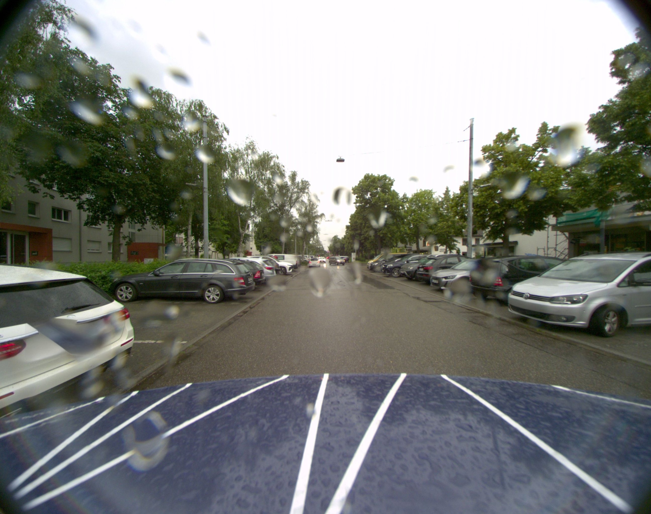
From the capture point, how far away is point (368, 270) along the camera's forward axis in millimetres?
27208

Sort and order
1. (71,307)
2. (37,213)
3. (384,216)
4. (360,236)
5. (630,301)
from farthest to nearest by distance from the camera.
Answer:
(360,236) > (384,216) > (37,213) > (630,301) > (71,307)

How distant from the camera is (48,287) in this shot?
8.54 feet

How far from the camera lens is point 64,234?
20690mm

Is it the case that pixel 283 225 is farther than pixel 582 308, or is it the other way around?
pixel 283 225

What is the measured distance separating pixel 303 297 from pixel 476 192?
15394mm

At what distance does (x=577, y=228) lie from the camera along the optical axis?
56.6 feet

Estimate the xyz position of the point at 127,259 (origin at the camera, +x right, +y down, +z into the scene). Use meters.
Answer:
(-26.22, -0.03, 30.10)

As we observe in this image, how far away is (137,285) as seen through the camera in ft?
23.9

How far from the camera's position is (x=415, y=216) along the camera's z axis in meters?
33.6

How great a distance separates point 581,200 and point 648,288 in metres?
8.49

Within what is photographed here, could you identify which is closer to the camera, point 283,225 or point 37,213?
point 37,213

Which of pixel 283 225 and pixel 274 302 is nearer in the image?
pixel 274 302

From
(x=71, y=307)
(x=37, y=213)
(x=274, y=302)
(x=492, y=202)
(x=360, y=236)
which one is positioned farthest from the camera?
(x=360, y=236)

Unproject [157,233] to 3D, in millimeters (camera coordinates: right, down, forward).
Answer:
(-24608, -3810, 33207)

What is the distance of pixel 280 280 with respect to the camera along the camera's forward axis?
15799 mm

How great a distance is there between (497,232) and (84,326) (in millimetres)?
24133

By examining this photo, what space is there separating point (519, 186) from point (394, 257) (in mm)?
11056

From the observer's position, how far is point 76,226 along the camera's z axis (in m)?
22.1

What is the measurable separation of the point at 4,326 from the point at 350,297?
327 inches

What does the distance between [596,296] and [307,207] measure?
144 ft

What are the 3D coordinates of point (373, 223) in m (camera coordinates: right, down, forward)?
(6.45, -4.89, 31.33)

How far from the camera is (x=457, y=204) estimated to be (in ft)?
66.1
